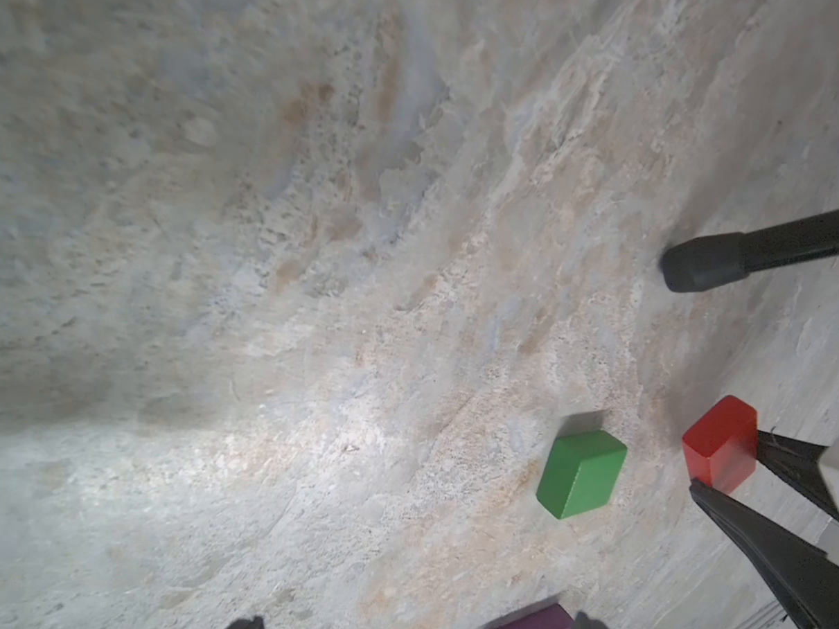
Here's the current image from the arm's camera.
Hey, how wide's the green block @ 587,458? Tell me briefly.
Answer:
The breadth of the green block @ 587,458 is about 3.2 centimeters.
